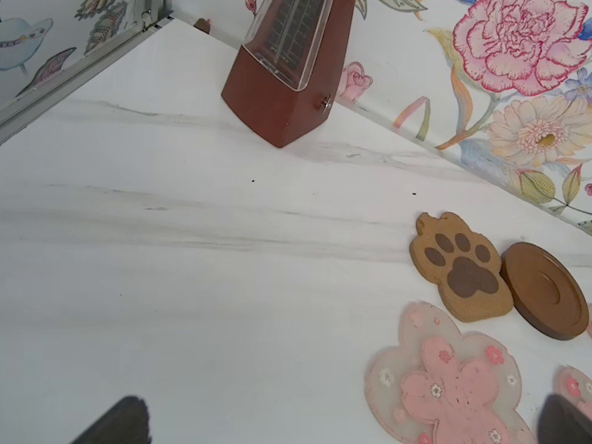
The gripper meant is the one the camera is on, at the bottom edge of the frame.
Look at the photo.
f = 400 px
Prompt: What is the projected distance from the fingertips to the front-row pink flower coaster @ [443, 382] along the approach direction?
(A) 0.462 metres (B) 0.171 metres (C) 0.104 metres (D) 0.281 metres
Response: B

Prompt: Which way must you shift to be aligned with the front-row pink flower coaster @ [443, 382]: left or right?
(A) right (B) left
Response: A

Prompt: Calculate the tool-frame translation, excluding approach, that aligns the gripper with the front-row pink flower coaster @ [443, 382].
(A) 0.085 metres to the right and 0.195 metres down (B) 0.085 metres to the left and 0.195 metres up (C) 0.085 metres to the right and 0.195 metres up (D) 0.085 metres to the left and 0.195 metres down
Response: A

